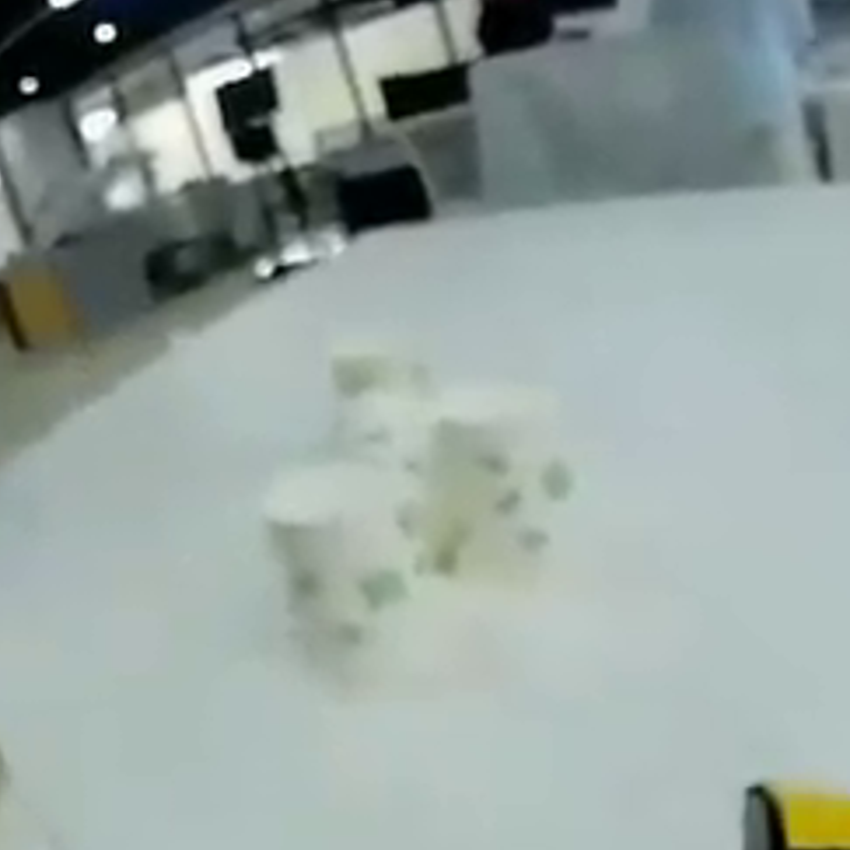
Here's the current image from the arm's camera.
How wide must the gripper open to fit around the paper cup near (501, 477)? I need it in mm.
approximately 64 mm
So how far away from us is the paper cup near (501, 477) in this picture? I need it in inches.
approximately 12.0 in
